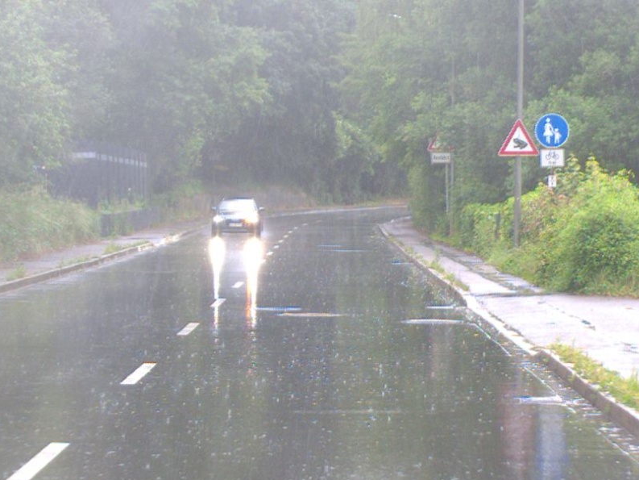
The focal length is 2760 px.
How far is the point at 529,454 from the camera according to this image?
56.1m

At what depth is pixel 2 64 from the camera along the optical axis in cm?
5751

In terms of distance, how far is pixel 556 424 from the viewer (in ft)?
159

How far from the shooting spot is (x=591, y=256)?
140 feet

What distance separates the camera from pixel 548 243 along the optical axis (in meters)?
53.8

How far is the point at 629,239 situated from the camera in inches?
1647

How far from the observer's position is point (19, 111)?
2228 inches

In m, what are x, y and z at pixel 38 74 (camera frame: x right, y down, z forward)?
(-5.93, -3.46, 58.27)

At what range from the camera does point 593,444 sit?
48.6 m

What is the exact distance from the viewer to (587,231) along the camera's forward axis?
4272cm
